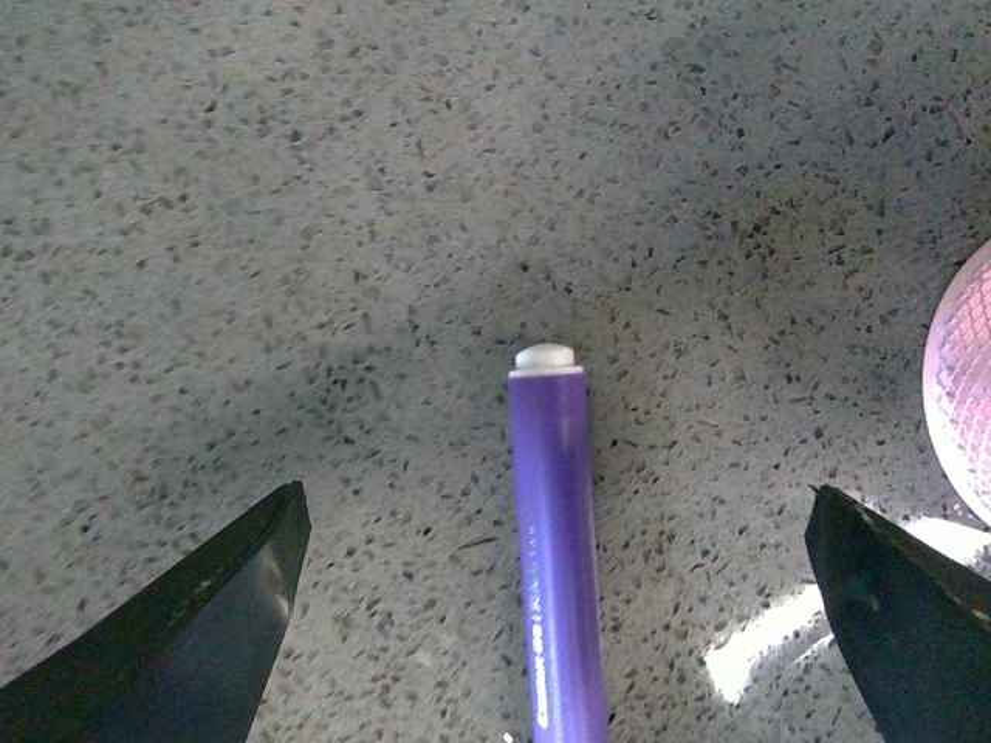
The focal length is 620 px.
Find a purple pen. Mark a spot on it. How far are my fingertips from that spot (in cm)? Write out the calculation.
Where the fingertips would meet: pixel (549, 510), depth ≈ 10.2 cm
Purple pen: pixel (548, 387), depth ≈ 12.2 cm
Ahead = object depth − fingertip depth = 12.2 − 10.2 = 2.0 cm
Right of the fingertips ≈ 0.2 cm
Down from the fingertips ≈ -2.0 cm
Total distance = √(ahead² + right² + down²) = √(2.0² + 0.2² + (-2.0)²) = 2.8 cm
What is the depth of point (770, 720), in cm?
13.7
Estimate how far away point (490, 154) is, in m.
0.134
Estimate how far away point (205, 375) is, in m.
0.130
